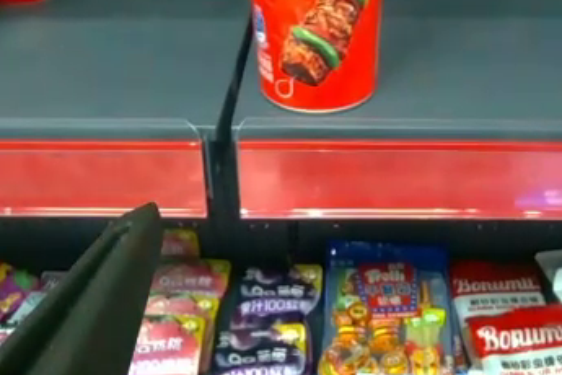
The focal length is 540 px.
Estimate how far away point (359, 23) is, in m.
0.26
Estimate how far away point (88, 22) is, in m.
0.36
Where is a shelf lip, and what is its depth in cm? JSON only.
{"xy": [463, 175], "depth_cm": 27.2}
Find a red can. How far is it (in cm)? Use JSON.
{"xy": [313, 20], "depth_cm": 25.0}
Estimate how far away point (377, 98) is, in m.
0.29
